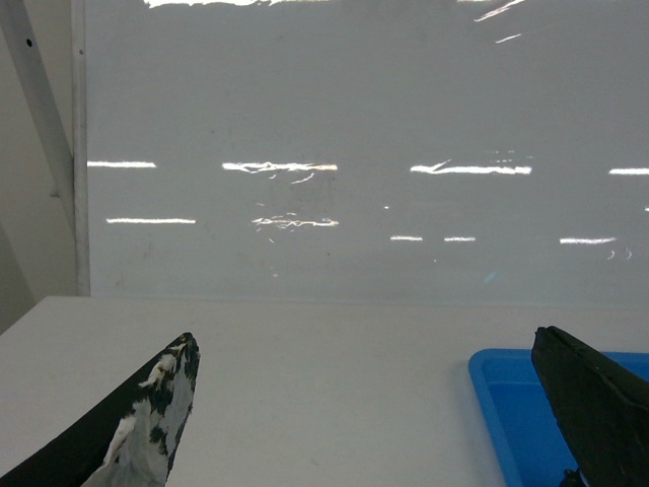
Camera-to-pixel <128, 192> range?
a. 21 centimetres
b. 58 centimetres
c. 35 centimetres
Answer:
b. 58 centimetres
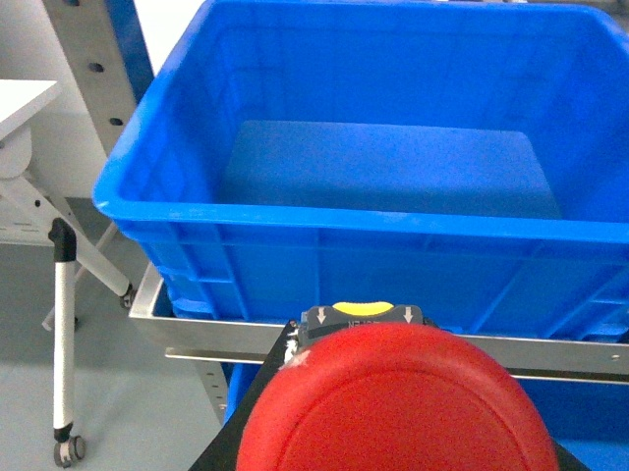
Camera-to-pixel <297, 36> range?
a. 45 centimetres
b. 17 centimetres
c. 74 centimetres
d. 27 centimetres
Answer:
a. 45 centimetres
